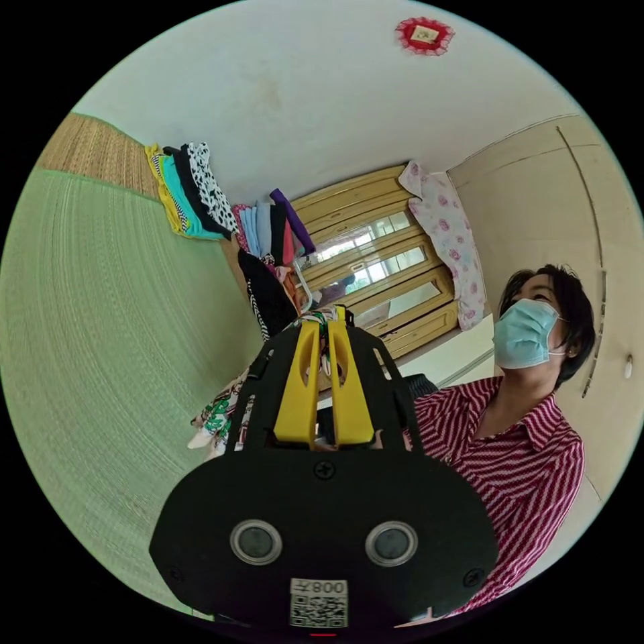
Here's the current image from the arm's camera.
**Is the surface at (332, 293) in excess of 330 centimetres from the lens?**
no

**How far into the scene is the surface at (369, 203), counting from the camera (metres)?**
1.600

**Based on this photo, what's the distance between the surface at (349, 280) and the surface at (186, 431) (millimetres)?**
1796

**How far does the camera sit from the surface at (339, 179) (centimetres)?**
154.1

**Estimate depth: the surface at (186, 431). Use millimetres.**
308

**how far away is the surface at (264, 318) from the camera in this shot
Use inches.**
40.5

